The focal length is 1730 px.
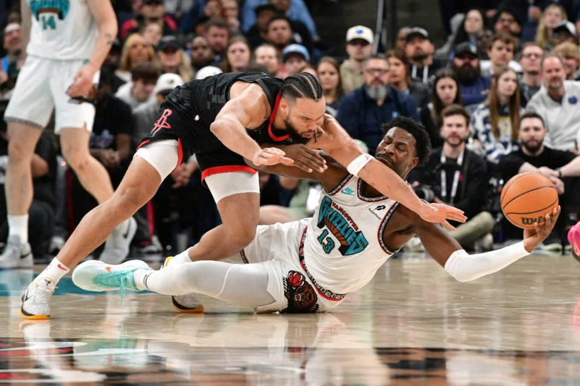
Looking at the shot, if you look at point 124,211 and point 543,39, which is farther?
point 543,39

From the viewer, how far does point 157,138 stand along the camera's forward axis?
870 cm

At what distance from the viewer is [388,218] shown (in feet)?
27.3

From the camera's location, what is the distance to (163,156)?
857cm

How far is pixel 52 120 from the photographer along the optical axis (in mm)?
16203

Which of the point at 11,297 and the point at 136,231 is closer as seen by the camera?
the point at 11,297

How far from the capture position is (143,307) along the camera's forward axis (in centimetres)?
922

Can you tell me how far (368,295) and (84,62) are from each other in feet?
12.3

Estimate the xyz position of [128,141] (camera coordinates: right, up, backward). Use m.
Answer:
(-1.53, 0.49, -16.34)

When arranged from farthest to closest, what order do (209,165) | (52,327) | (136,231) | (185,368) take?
(136,231) → (209,165) → (52,327) → (185,368)

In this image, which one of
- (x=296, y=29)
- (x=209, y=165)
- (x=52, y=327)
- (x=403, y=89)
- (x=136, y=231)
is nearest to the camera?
(x=52, y=327)

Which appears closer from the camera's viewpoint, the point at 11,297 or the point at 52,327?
the point at 52,327

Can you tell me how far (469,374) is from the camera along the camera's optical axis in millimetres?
5406

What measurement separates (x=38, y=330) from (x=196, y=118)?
1834mm

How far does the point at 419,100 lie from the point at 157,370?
14.5 m

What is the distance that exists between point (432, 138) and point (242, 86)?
9.67m

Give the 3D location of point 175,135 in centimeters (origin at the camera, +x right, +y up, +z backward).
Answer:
(-58, 29, -877)

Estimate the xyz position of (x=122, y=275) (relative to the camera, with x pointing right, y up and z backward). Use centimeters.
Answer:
(-84, -41, -866)

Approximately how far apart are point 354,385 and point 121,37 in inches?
736

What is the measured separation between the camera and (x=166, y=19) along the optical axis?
23.9 m

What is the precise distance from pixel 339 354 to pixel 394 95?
12.0 metres

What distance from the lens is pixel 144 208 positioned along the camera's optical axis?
53.2 ft

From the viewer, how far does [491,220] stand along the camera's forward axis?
54.7ft
